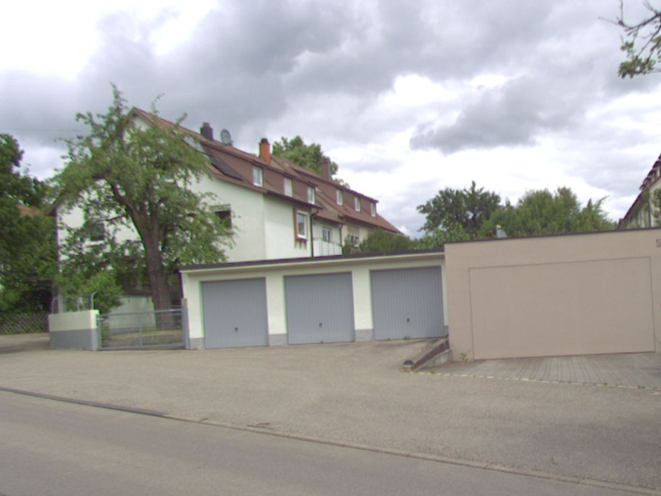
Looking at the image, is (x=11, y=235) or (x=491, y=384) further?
(x=11, y=235)

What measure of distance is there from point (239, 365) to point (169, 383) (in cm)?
252

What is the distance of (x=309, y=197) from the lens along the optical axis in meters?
46.9

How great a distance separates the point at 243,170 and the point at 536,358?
82.4 ft

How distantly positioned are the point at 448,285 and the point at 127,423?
33.3ft

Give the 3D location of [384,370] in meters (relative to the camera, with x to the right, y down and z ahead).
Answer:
(1.11, 2.45, 14.45)

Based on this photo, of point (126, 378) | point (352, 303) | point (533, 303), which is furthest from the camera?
point (352, 303)

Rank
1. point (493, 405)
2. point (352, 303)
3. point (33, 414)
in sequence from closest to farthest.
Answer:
point (493, 405) < point (33, 414) < point (352, 303)

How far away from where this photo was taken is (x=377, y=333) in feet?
70.5

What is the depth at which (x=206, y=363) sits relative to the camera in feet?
62.7

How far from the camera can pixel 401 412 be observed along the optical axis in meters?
9.69

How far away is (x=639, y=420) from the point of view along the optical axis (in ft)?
25.7

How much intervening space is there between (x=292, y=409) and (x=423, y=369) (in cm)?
465

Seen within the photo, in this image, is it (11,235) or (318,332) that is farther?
(11,235)

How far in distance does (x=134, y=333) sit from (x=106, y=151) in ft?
24.2

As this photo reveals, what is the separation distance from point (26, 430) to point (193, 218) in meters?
22.2

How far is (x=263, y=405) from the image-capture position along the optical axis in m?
11.4

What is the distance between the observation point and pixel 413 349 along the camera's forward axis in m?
18.4

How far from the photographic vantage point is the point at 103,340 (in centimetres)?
2564

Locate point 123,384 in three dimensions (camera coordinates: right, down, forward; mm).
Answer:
(-4295, 2846, 15952)

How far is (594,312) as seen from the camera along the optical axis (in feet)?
57.7

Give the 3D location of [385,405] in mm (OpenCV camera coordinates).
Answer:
(819, 2251, 10342)
